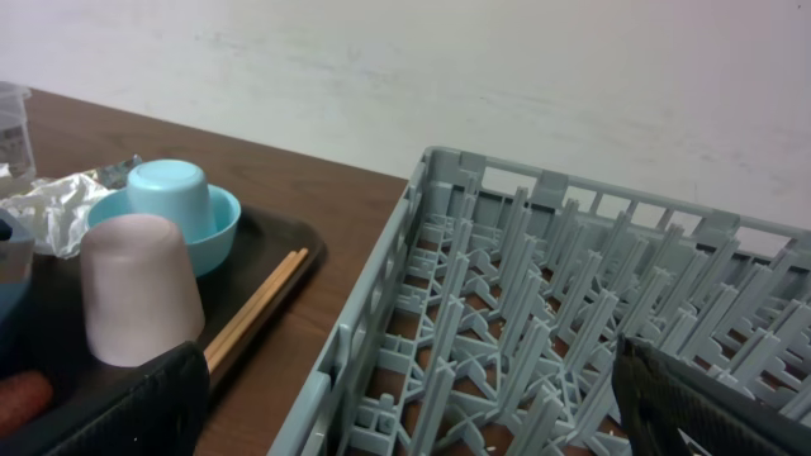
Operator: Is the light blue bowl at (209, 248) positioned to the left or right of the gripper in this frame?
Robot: Left!
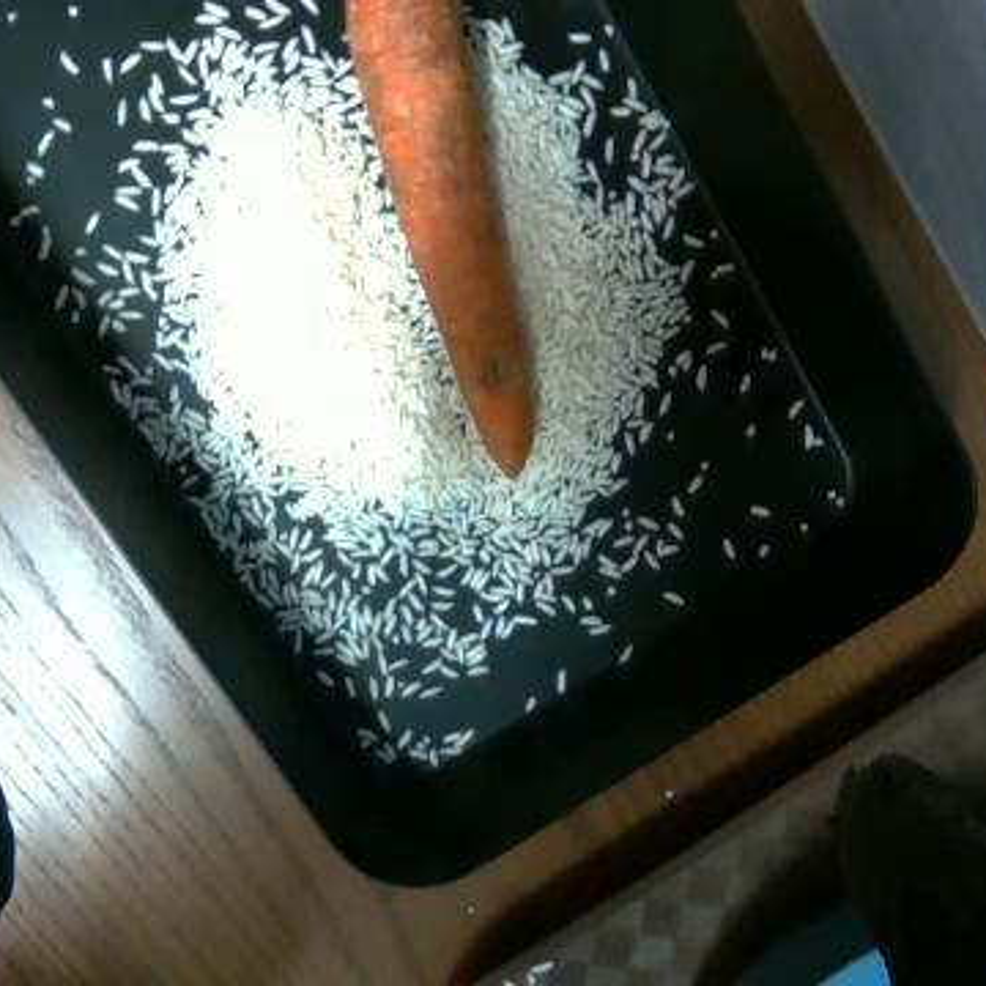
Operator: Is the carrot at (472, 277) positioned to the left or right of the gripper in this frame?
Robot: Right!
